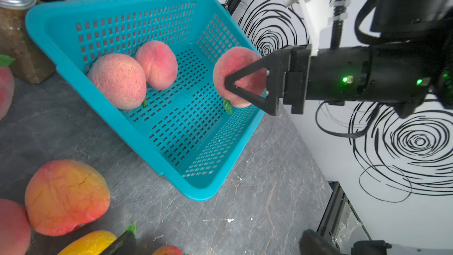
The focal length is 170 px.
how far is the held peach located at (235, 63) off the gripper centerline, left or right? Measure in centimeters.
right by 2.5 cm
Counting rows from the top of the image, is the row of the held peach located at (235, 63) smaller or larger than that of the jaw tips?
smaller
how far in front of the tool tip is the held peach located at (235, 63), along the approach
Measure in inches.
7.6 in
